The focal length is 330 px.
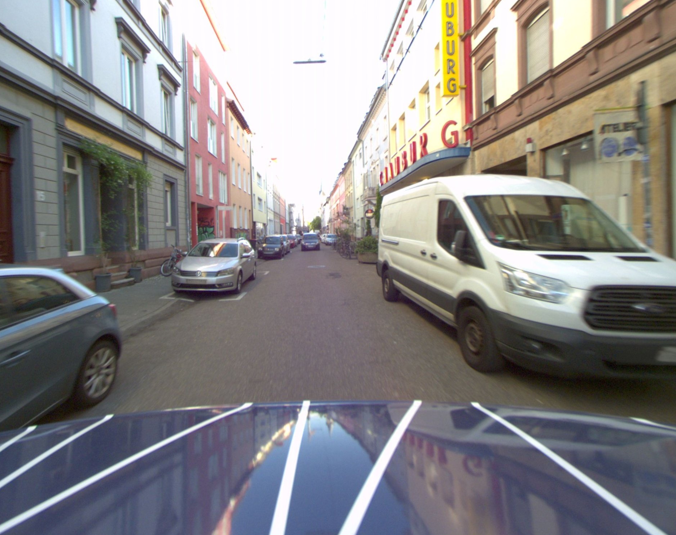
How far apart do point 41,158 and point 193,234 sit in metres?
9.55

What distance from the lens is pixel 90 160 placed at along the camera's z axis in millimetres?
7640

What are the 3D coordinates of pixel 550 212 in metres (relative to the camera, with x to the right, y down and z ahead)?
(2.60, -0.70, 4.27)

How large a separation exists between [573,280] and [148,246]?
38.9ft

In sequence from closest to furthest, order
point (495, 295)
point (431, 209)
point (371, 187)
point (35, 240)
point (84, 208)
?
point (495, 295), point (431, 209), point (35, 240), point (84, 208), point (371, 187)

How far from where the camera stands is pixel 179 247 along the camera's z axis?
13.7 meters

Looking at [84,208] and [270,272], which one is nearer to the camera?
[84,208]

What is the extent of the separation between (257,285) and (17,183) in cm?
672

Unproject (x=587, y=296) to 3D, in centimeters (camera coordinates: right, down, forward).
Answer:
(210, 22, 305)

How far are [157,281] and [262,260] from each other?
401 inches

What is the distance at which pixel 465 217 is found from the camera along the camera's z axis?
508 cm

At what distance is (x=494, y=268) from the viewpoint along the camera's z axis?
3.55 metres

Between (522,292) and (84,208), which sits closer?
(522,292)

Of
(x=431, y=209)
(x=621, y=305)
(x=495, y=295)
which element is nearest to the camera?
(x=621, y=305)

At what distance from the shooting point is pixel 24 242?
19.8ft

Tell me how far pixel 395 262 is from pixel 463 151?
7736 mm

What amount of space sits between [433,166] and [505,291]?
1090cm

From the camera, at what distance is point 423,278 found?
5.19 meters

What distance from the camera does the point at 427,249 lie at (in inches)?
200

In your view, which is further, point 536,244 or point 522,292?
point 536,244

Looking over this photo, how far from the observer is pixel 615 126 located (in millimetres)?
6136

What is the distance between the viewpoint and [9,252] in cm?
592

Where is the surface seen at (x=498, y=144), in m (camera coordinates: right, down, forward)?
(5.10, -3.95, 10.71)
